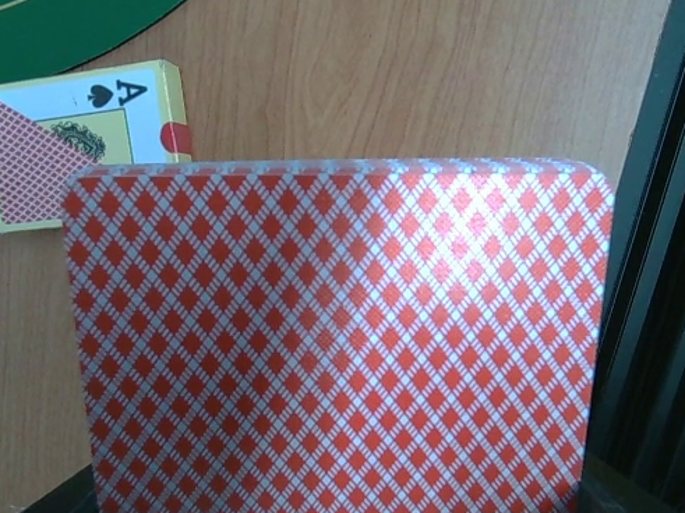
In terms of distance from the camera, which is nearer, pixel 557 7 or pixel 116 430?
pixel 116 430

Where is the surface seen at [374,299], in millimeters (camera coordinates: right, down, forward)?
(4, 5, 64)

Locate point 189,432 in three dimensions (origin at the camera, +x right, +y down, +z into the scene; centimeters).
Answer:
(-1.9, 2.2, 6.6)

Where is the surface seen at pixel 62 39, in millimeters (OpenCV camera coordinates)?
(-128, -99, 250)

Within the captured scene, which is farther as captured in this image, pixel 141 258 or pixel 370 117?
pixel 370 117

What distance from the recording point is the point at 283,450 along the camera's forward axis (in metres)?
0.067

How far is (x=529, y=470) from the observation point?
0.230ft

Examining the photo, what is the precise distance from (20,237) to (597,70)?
27.5 cm

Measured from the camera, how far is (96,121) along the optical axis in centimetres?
23.3

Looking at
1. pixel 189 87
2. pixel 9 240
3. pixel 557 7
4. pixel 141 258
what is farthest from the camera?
pixel 9 240

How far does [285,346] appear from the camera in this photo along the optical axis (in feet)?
0.212

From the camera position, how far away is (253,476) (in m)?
0.068

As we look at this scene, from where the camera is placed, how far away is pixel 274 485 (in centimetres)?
7.1

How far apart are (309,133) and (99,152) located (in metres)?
0.090

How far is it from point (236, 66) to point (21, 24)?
104 mm

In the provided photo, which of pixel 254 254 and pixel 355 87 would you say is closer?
pixel 254 254

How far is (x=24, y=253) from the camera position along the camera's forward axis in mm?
268

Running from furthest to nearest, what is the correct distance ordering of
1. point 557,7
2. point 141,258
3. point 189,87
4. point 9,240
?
point 9,240 > point 189,87 > point 557,7 > point 141,258

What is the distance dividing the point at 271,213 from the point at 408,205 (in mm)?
15

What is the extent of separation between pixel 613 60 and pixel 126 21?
0.686 feet

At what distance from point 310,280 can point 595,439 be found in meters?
0.249

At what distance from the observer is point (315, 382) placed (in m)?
0.066

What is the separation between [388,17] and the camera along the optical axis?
0.231 metres
